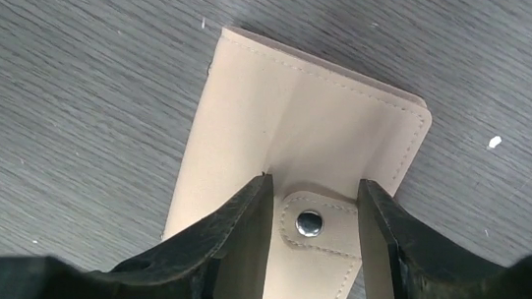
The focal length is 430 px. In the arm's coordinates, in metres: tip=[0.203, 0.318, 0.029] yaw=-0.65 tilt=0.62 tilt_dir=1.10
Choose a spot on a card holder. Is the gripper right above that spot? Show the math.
Card holder: at (294, 120)
Spot straight below the gripper: (312, 186)
Offset right in the picture ≈ -0.007 m
Offset up in the picture ≈ 0.024 m
Picture right, in the arm's axes = (cos(yaw), sin(yaw)) = (cos(-0.65), sin(-0.65)) = (0.796, -0.605)
Picture up, in the arm's axes = (-sin(yaw), cos(yaw)) = (0.605, 0.796)
Move = offset right × picture right + offset up × picture up = -0.007 × (0.796, -0.605) + 0.024 × (0.605, 0.796) = (0.009, 0.023) m
New position = tip + move = (0.203, 0.318) + (0.009, 0.023) = (0.212, 0.341) m
Distance to move = √(0.009² + 0.023²) = 0.025 m
Lined up (within 0.02 m)? 0.025 ≥ 0.02, so no
